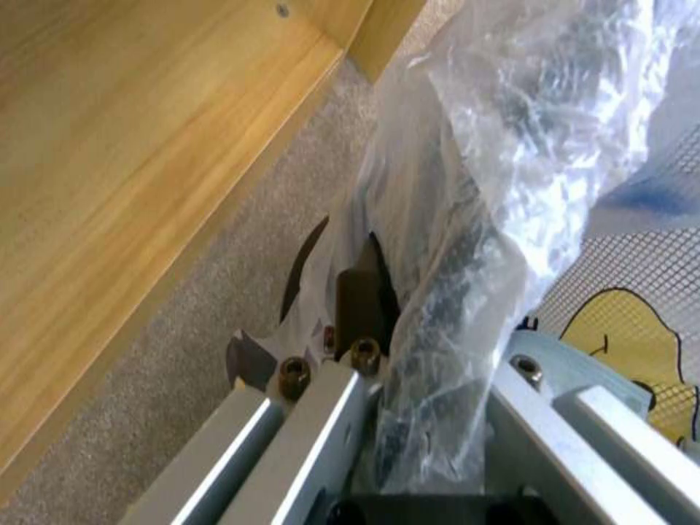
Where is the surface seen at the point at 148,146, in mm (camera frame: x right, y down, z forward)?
(-167, -73, 299)

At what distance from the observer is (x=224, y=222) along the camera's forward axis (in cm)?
37.9

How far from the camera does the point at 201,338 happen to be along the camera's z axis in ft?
1.183

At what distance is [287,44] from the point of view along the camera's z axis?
0.380 meters

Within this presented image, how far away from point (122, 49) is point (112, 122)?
5.7 centimetres

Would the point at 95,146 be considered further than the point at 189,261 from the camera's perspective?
No

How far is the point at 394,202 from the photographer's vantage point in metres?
0.125

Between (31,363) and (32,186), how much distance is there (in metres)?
0.098

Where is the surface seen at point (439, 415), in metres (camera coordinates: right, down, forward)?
(0.023, 0.029, 0.089)

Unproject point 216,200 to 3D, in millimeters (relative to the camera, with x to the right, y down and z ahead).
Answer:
(-114, -41, 311)

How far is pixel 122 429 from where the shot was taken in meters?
0.322

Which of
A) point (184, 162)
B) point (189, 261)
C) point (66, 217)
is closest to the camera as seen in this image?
point (66, 217)

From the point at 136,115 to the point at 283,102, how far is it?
0.428ft

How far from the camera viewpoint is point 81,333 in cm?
25.4

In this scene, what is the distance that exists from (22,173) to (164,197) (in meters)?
0.094

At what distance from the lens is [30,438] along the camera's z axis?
0.234 meters

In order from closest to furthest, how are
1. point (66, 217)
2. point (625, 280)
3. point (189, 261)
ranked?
point (625, 280), point (66, 217), point (189, 261)

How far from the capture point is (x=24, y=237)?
9.98 inches

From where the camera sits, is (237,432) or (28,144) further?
(28,144)

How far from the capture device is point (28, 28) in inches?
11.34

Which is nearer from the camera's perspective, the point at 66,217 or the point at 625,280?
the point at 625,280

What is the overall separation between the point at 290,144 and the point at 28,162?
248mm

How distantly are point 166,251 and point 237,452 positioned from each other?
24.4cm
